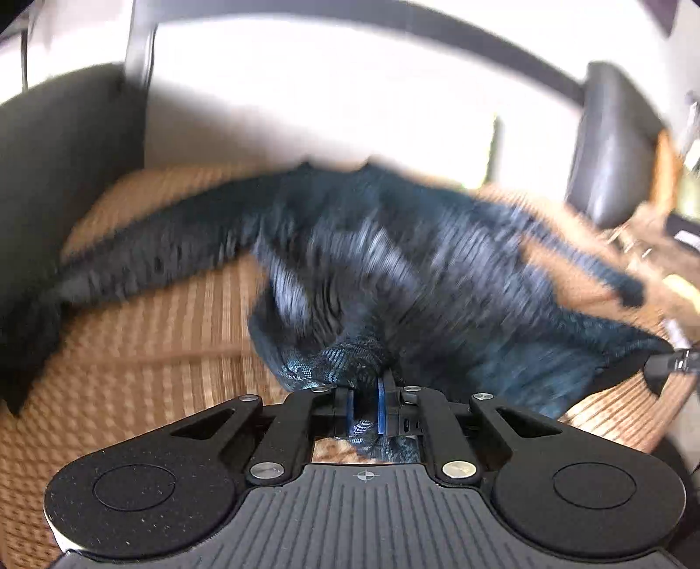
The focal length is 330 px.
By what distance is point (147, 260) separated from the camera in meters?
0.298

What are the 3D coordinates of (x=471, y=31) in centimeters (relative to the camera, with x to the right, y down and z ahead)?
(24.5, -58.4, 50.3)

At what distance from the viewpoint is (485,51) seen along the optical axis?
0.531 meters

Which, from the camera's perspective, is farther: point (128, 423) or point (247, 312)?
point (247, 312)

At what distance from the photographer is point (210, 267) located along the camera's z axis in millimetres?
321

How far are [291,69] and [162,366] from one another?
58.7 centimetres

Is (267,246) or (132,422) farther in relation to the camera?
(267,246)

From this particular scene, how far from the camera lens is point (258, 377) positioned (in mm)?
251

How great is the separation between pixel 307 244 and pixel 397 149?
41.3 centimetres

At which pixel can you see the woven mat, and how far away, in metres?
(153, 350), 0.241 metres

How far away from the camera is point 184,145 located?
54.0 cm

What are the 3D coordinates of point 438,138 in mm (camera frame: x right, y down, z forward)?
(173, -350, 643)

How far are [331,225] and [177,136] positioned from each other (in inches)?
16.80

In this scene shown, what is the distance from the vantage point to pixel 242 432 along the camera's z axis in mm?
73

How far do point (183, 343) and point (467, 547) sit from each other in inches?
10.81

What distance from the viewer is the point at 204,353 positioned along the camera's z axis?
0.252 m

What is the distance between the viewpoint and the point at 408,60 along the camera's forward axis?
21.52 inches
